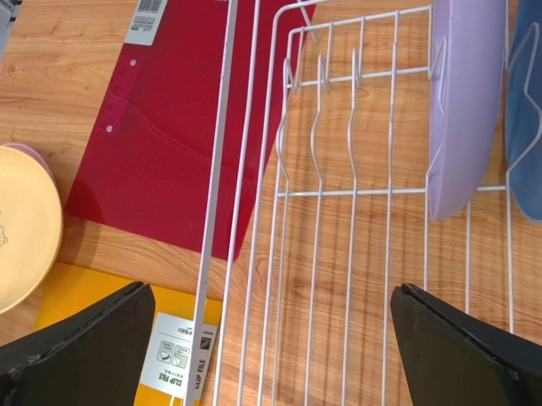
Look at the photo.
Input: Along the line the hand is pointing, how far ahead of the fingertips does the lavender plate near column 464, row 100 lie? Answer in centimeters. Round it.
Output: 10
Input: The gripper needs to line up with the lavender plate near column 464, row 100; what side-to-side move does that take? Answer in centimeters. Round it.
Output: right by 9
